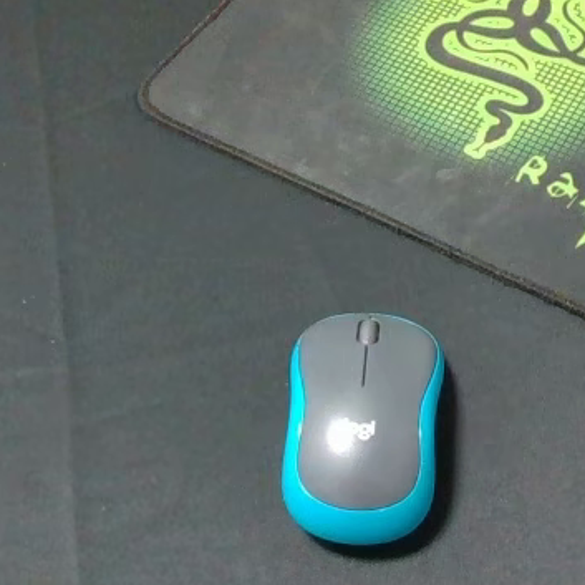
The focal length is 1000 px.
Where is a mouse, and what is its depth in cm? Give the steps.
Pixel: (365, 370)
Endpoints: (353, 545), (371, 313)
Apparent size = √((371 - 353)² + (545 - 313)²) = 233 px
Physical size ≈ 8.6 cm
Depth = focal length · physical size / apparent size = 1000 · 8.6 / 233 = 36.9 cm
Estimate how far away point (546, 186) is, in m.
0.446
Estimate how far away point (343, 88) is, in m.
0.475
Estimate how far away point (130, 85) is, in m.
0.479
